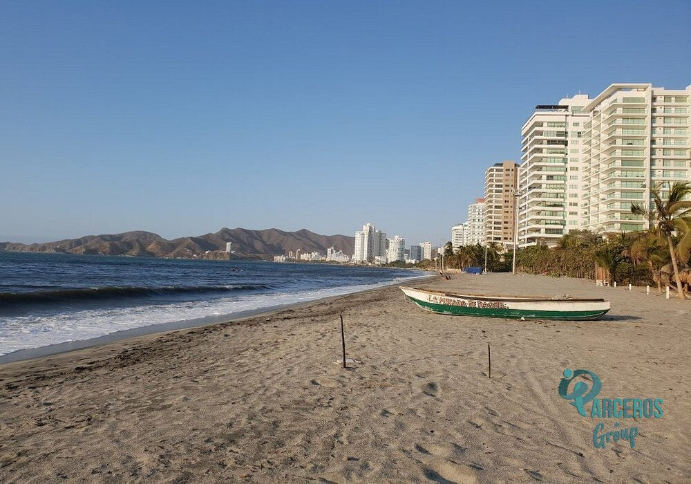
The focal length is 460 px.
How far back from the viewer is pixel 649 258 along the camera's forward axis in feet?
97.7

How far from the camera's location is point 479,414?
19.8 feet

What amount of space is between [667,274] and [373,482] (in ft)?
111

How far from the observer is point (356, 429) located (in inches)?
217

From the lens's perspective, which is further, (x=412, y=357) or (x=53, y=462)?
(x=412, y=357)

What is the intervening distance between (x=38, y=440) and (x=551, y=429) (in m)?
5.99

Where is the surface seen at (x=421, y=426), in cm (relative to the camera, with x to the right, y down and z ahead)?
(92, 223, 559)

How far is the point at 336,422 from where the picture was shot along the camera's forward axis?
5715mm

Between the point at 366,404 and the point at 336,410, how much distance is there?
0.49 m

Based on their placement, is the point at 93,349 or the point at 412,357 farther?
the point at 93,349

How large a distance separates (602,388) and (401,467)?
457 cm

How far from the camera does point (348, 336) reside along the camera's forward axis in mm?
12617

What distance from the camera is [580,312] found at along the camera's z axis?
1545cm

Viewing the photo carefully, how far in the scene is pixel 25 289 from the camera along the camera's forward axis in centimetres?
2944

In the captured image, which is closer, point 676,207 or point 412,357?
point 412,357

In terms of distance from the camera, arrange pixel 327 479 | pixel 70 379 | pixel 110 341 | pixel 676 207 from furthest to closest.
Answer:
pixel 676 207 → pixel 110 341 → pixel 70 379 → pixel 327 479

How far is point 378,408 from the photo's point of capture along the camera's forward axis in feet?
20.5

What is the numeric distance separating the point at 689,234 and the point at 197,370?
25188 millimetres

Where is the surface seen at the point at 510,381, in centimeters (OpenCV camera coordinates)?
(275, 233, 772)

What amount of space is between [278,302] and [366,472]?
23.7 m

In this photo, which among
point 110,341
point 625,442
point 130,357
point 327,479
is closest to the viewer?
point 327,479

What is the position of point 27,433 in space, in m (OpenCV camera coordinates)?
(-3.82, 2.31, 5.55)

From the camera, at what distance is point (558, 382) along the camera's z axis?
7.70 metres
